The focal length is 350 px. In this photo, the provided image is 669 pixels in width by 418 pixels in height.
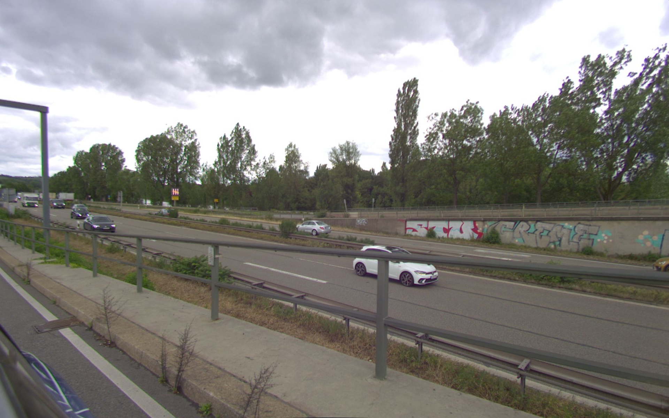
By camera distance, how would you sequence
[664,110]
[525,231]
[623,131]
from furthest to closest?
[623,131]
[664,110]
[525,231]

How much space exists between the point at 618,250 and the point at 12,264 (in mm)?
34743

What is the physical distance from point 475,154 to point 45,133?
38.9m

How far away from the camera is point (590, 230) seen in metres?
27.0

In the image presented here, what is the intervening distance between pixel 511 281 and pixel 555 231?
1541 centimetres

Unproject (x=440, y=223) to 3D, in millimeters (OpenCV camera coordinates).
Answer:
(11154, 1480, 34942)

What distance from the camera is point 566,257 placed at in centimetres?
2585

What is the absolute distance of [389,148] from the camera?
5441cm

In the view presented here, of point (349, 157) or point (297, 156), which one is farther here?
point (297, 156)

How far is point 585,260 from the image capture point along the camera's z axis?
25.2 meters

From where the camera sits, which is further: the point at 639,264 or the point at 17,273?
the point at 639,264

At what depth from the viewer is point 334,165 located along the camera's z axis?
58.8 meters

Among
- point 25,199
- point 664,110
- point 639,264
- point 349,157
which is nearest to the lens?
point 639,264

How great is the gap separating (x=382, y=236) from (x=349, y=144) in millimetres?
26147

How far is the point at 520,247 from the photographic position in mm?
29889

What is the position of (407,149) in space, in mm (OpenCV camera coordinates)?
(11505, -8427, 51388)

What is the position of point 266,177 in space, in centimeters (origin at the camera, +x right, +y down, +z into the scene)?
(-1403, -662, 7687)

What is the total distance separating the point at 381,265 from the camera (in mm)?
15980

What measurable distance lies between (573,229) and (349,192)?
35.8 m

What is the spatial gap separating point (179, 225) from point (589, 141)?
43.7 m

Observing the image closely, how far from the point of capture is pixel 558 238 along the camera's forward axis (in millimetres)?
28337

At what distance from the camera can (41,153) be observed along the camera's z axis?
1927 centimetres

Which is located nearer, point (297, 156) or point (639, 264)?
point (639, 264)
